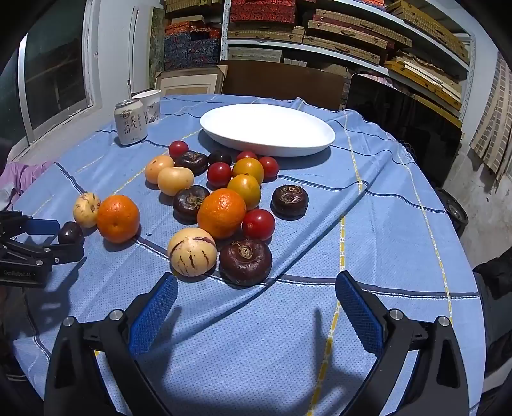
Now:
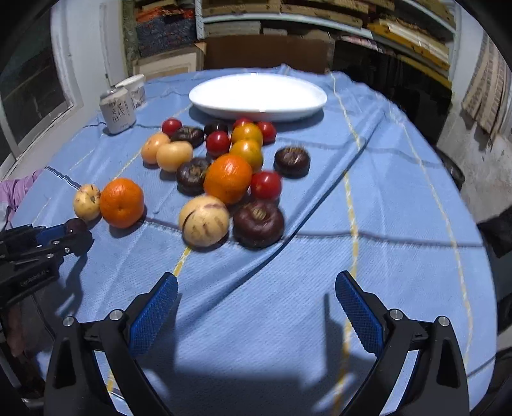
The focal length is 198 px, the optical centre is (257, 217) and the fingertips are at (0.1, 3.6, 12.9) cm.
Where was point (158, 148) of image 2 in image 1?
[160, 171]
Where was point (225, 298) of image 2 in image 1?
[201, 330]
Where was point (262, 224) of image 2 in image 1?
[247, 265]
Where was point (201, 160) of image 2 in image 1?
[199, 189]
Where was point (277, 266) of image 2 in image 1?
[257, 306]
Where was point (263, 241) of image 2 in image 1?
[245, 281]
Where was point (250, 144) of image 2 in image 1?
[248, 180]
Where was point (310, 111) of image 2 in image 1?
[316, 149]
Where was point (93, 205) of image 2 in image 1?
[91, 214]
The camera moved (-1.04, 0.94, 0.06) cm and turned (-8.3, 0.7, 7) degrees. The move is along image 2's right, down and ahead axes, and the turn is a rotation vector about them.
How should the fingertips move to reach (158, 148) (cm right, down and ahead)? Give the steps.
In image 1: (160, 171)
Lens distortion: too large to triangulate
Estimated depth ~ 19.3 cm
Right of the camera ~ -11.1 cm
Down from the camera ~ -7.8 cm
From the fingertips = (right, down, depth) - fingertips = (-11.1, -7.8, 19.3) - (0.1, 3.6, 12.9) = (-11.2, -11.4, 6.4) cm
Between the fingers? no
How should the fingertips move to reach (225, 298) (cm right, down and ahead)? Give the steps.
In image 1: (201, 330)
Lens distortion: too large to triangulate
Estimated depth ~ 13.2 cm
Right of the camera ~ -2.3 cm
Down from the camera ~ 5.8 cm
From the fingertips = (right, down, depth) - fingertips = (-2.3, 5.8, 13.2) - (0.1, 3.6, 12.9) = (-2.4, 2.2, 0.3) cm
Between the fingers? no
